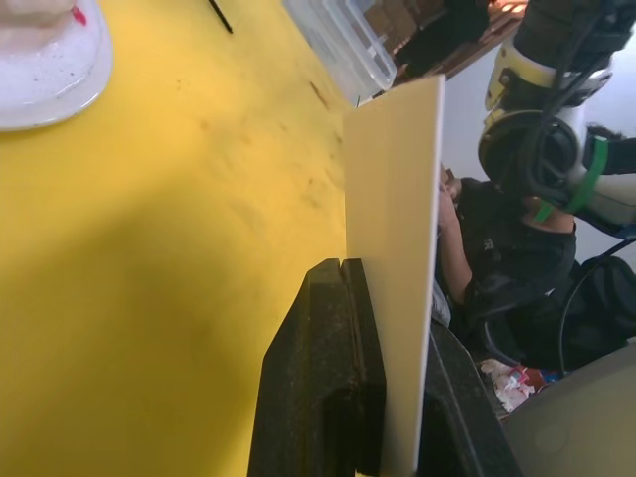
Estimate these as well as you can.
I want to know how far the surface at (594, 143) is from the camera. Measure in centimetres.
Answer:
approximately 29.0 cm
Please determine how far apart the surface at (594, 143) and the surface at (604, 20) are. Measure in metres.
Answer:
approximately 0.107 m
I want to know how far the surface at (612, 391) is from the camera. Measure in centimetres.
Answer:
approximately 22.4 cm
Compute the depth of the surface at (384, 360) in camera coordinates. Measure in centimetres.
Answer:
approximately 6.1 cm
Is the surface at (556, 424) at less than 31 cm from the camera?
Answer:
yes
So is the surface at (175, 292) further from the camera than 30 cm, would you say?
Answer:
no
